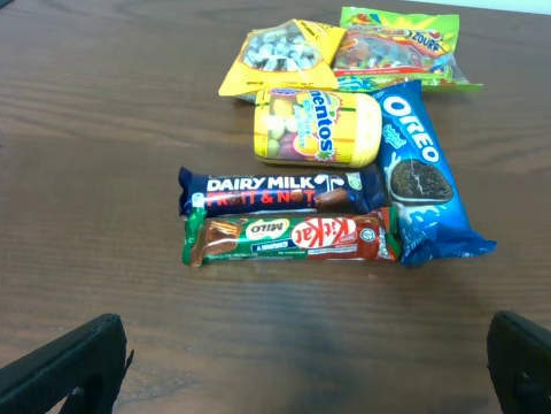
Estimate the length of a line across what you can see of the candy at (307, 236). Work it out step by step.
Real span: about 13.2 cm
Edges: (185, 236), (395, 236)
Apparent span = 395 - 185 = 210 px
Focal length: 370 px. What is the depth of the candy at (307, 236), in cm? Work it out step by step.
Distance = focal length * real span / apparent span = 370 * 13.2 / 210 = 23.3 cm
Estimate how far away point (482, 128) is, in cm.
35.2
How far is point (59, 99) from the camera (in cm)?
33.2
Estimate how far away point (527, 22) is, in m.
0.515
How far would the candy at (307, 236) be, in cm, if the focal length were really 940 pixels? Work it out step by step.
Distance = focal length * real span / apparent span = 940 * 13.2 / 210 = 59.1 cm
